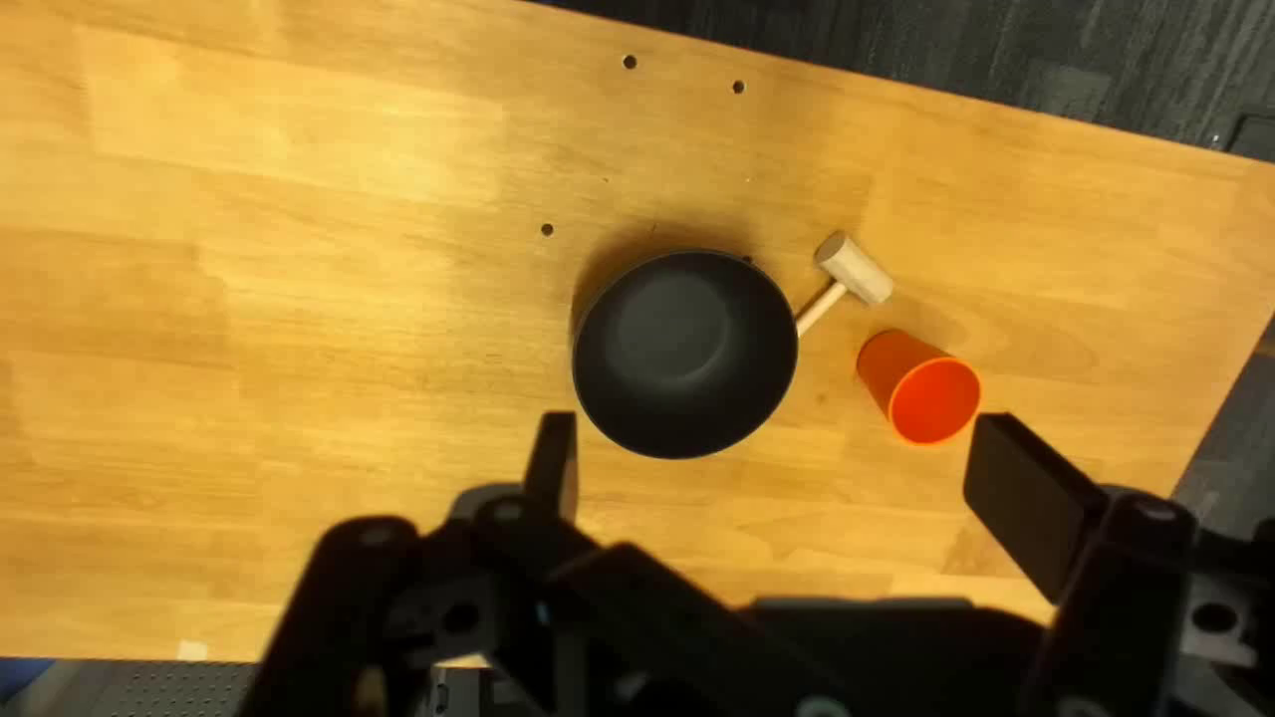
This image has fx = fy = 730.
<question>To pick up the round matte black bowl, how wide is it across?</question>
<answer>about 17.2 centimetres</answer>
